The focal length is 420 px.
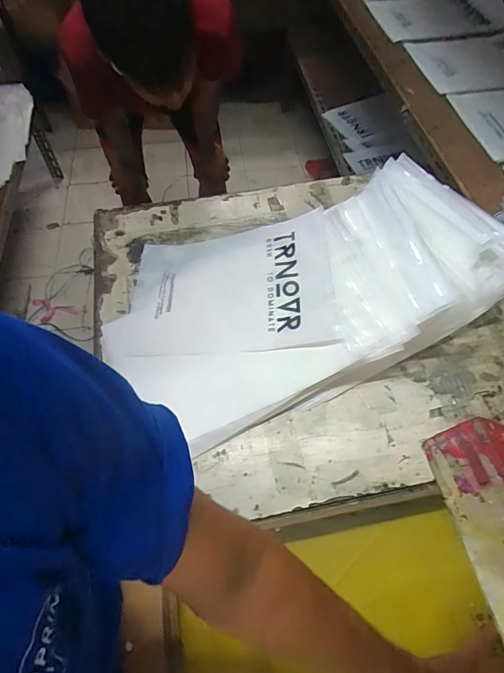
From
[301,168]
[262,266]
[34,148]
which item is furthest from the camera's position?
[301,168]

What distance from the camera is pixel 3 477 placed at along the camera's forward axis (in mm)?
178

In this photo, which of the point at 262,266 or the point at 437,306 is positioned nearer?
the point at 437,306

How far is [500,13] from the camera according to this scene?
1172mm

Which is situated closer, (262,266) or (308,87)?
(262,266)

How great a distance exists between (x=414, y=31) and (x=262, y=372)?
1.217 meters

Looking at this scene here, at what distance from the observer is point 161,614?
1.604 feet

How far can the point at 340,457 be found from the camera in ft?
1.943

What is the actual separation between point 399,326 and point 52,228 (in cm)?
162.9

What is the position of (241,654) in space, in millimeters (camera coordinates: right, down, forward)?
(-13, 381, 506)

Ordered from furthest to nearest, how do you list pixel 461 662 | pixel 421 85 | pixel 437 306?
1. pixel 421 85
2. pixel 437 306
3. pixel 461 662

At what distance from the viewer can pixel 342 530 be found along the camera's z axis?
1.860 ft

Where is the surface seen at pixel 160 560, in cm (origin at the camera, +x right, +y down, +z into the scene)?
(-5.6, 13.7, 25.8)

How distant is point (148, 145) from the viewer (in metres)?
2.239

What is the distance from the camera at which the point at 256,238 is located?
30.07 inches

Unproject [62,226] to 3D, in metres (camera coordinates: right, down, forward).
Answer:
(-0.799, -0.465, 1.779)

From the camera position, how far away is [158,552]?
0.836 ft

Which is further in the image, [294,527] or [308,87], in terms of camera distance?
[308,87]

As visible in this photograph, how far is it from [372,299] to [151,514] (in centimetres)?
49.9

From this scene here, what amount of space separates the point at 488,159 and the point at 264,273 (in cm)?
53.5

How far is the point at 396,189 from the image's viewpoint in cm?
71.1

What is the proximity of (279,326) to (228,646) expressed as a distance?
1.410 feet

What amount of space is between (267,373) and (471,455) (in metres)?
0.437
